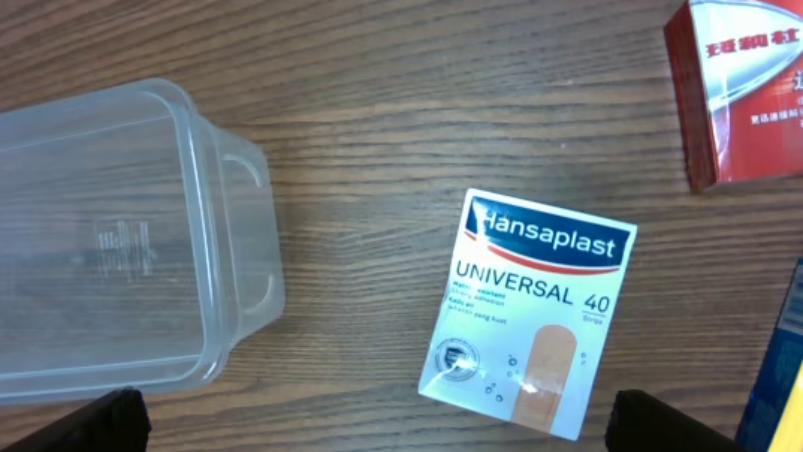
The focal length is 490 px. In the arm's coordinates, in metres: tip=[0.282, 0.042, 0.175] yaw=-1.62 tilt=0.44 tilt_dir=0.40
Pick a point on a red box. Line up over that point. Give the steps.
Red box: at (758, 36)
Spot straight below the gripper: (439, 290)
Offset right in the picture ≈ 0.142 m
Offset up in the picture ≈ 0.121 m
Picture right, in the arm's axes = (cos(yaw), sin(yaw)) = (cos(-1.62), sin(-1.62)) = (-0.049, -0.999)
Picture up, in the arm's axes = (-sin(yaw), cos(yaw)) = (0.999, -0.049)
Move = offset right * picture right + offset up * picture up = 0.142 * (-0.049, -0.999) + 0.121 * (0.999, -0.049) = (0.114, -0.148) m
New position = tip + move = (0.282, 0.042) + (0.114, -0.148) = (0.396, -0.106) m
Distance to move = sqrt(0.114^2 + (-0.148)^2) = 0.187 m
Lined up before the move (within 0.02 m)? 0.187 >= 0.02, so no
